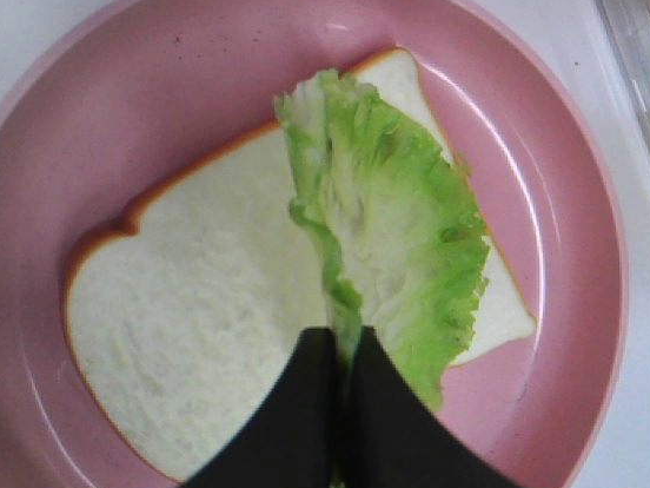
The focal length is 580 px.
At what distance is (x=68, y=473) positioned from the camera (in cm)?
17.5

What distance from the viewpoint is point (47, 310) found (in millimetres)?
174

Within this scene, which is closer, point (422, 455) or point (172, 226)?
point (422, 455)

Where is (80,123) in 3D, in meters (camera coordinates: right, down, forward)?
(-0.070, -0.035, 0.166)

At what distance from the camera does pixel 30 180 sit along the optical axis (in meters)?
0.163

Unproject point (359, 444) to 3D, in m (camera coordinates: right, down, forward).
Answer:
(0.005, 0.027, 0.081)

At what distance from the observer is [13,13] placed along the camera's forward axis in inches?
6.65

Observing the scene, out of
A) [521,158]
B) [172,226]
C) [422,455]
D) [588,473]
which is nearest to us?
[422,455]

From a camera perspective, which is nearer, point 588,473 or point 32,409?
point 32,409

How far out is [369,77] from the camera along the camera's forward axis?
0.577 ft

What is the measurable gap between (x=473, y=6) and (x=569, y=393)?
5.50 inches

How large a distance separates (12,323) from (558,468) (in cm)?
18.4

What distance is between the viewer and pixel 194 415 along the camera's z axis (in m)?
0.172

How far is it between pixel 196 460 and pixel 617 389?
176 mm

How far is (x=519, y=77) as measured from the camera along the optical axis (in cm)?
19.0

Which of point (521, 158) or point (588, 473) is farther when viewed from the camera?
point (588, 473)

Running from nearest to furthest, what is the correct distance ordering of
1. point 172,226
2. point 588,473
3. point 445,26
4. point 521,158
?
point 172,226, point 445,26, point 521,158, point 588,473

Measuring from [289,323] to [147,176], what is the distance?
6.3 cm

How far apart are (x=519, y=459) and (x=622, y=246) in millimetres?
85

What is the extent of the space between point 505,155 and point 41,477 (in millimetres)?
178

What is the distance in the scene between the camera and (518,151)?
206mm

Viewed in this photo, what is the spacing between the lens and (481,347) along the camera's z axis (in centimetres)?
19.9

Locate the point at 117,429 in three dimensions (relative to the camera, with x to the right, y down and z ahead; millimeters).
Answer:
(-59, 52, 170)
